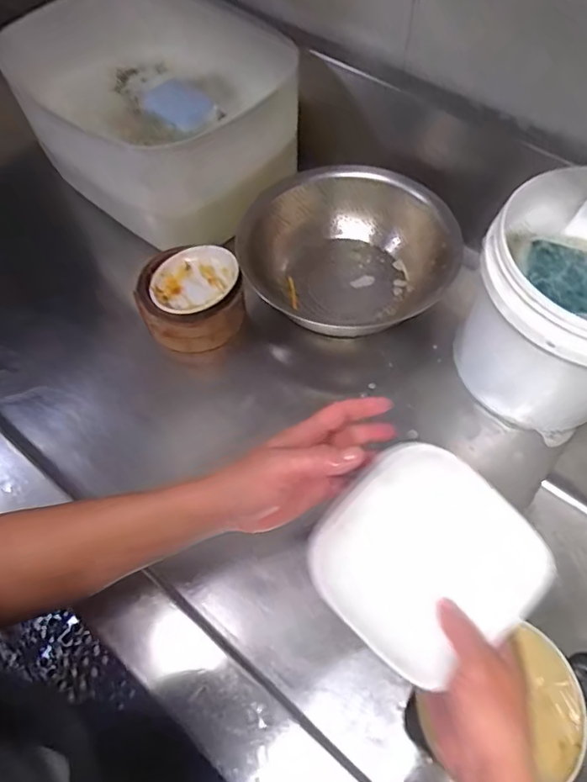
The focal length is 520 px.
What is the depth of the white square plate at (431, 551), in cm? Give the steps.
Edge pixels: (352, 483), (506, 638)
Actual size: about 17.0 cm
Size in the image = sqrt((506 - 352)^2 + (638 - 483)^2) = 218 px
Distance from the camera = focal length * actual size / size in the image = 520 * 17.0 / 218 = 40.6 cm
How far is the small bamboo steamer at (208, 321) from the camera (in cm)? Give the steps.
Edge pixels: (133, 296), (244, 296)
Actual size: about 14.2 cm
Size in the image = 244 - 133 = 111 px
Distance from the camera = focal length * actual size / size in the image = 520 * 14.2 / 111 = 66.5 cm
